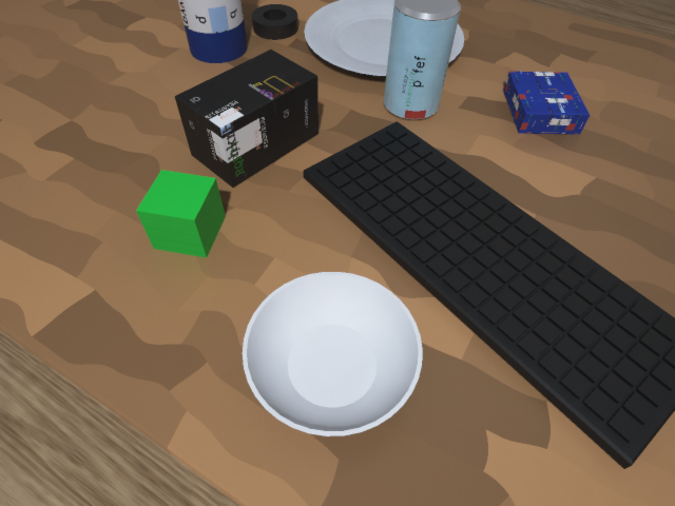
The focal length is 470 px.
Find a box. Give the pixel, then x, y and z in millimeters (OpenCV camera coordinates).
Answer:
(250, 115), at (-80, -126, 435)

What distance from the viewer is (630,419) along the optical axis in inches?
12.73

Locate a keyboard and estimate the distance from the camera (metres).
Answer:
(514, 286), 0.389 metres

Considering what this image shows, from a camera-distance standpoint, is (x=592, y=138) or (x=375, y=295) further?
(x=592, y=138)

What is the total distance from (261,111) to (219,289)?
0.17 metres

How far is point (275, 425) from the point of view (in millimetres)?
333

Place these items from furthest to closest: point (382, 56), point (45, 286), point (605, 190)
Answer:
point (382, 56), point (605, 190), point (45, 286)

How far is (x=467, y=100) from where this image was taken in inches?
22.64

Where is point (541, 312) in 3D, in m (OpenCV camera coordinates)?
(0.161, 0.047, 0.375)

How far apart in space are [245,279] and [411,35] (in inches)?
11.41

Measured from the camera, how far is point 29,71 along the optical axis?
23.43 inches

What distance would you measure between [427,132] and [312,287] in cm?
26.1

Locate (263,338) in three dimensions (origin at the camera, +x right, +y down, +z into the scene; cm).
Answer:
(-5.5, 6.3, 35.0)

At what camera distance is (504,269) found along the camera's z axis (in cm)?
39.9

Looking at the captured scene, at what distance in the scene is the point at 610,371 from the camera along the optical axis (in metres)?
0.35

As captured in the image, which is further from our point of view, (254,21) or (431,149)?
(254,21)

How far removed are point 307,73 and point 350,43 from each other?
0.20 metres

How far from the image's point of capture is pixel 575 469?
0.32 m

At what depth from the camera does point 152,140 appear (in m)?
0.52

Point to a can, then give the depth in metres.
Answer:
(419, 56), 0.483 metres

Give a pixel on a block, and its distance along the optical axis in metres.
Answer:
(182,213), 0.386 metres
